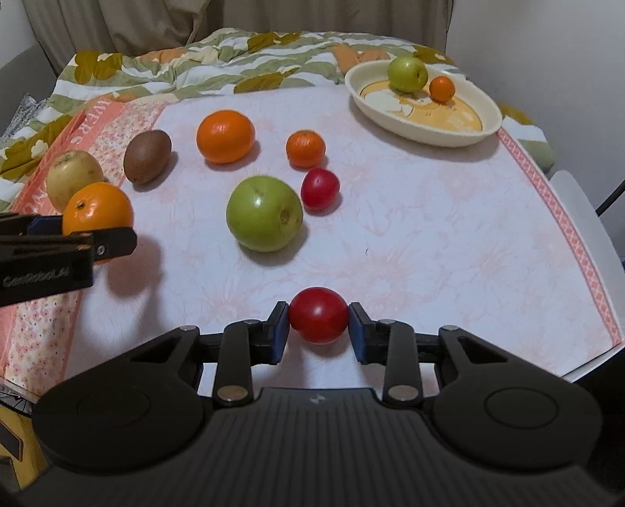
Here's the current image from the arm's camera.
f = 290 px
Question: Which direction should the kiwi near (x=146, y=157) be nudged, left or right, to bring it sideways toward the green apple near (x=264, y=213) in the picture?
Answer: right

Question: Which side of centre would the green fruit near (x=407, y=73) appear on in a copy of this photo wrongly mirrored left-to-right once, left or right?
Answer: left

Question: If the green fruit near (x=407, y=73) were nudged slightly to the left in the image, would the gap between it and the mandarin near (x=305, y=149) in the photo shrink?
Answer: yes

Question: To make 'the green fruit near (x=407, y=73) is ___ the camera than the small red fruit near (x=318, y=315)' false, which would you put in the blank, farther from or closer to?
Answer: closer to

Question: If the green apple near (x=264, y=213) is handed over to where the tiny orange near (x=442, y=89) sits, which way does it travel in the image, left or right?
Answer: right

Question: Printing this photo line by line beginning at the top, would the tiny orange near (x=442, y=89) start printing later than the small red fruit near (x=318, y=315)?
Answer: no

